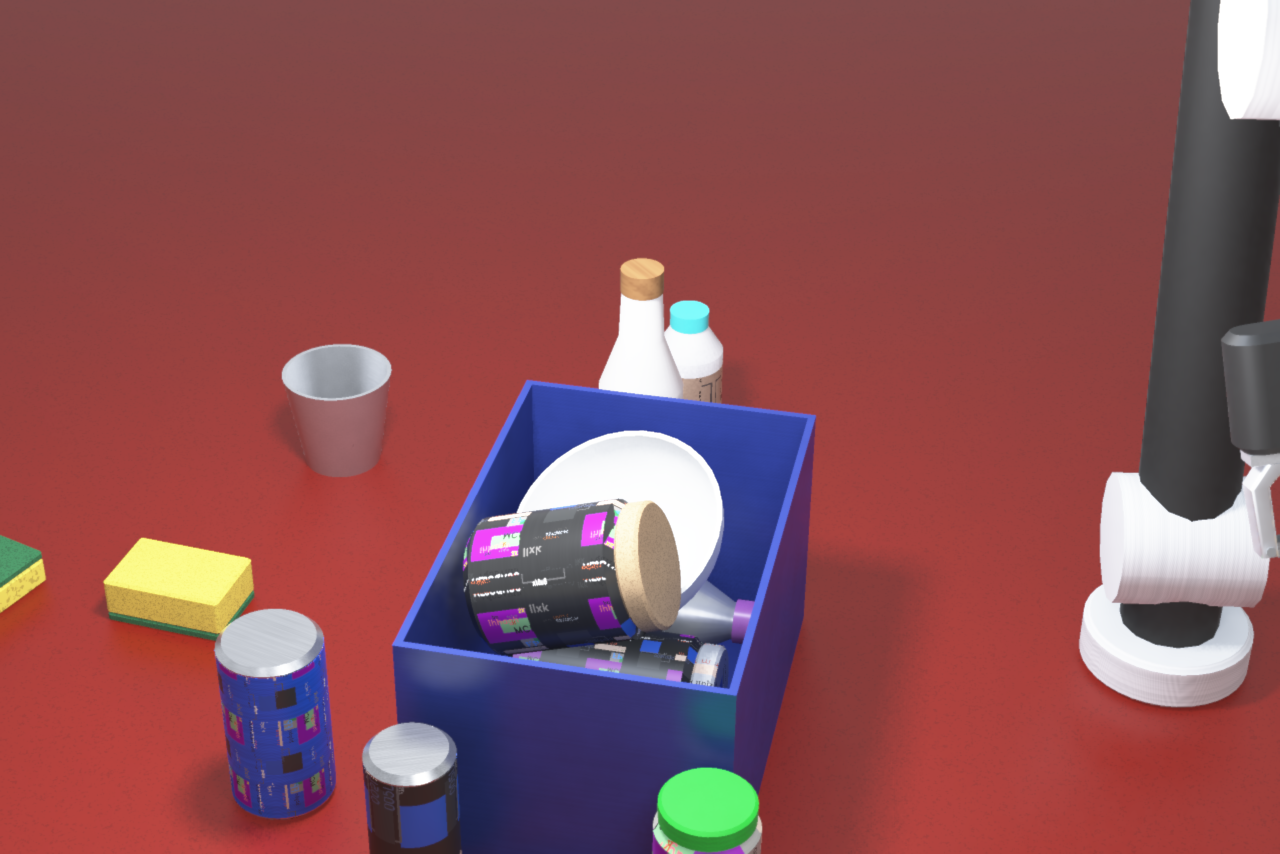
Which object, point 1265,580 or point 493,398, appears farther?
point 493,398

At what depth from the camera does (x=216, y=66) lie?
236.7cm

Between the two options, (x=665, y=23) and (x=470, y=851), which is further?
(x=665, y=23)

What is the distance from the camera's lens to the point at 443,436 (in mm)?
1745

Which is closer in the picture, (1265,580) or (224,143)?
(1265,580)

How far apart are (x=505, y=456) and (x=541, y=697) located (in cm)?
24.1

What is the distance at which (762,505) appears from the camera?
149.9 centimetres

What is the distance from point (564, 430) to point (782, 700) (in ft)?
0.78

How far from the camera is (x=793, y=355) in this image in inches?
73.11

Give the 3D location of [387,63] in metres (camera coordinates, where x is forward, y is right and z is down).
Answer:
(2.378, -0.276, -0.397)

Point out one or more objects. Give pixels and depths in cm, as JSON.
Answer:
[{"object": "sponge", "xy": [179, 589], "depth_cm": 151.3}, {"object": "can", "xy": [276, 713], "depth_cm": 131.7}]

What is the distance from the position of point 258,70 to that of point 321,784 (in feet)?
3.89

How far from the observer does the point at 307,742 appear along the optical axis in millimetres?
1340

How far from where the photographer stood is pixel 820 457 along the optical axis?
5.655ft

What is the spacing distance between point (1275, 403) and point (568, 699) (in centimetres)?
45.2

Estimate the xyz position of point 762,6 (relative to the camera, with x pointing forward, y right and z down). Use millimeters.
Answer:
(2527, 142, -488)

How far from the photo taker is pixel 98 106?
227.6 centimetres

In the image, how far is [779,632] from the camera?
1397 millimetres
